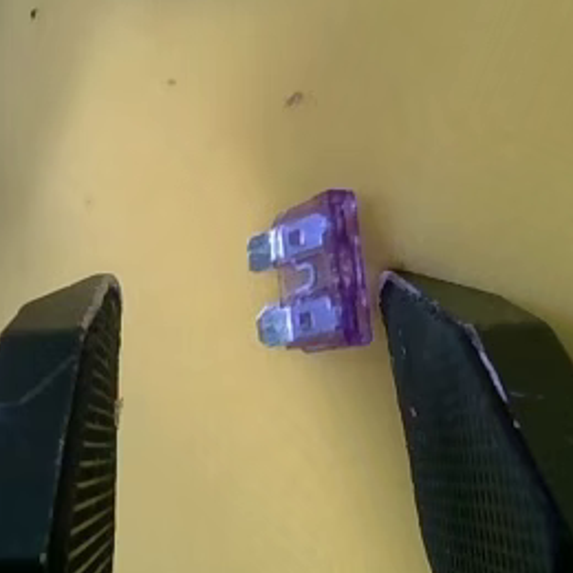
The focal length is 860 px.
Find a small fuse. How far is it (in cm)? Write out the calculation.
Pixel: (316, 276)
Edges: (299, 203), (319, 349)
Apparent size = sqrt((319 - 299)^2 + (349 - 203)^2) = 147 px
Actual size ≈ 1.8 cm
Depth = focal length * actual size / apparent size = 860 * 1.8 / 147 = 10.5 cm
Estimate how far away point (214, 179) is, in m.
0.135
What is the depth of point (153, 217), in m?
0.148
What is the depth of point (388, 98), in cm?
10.8
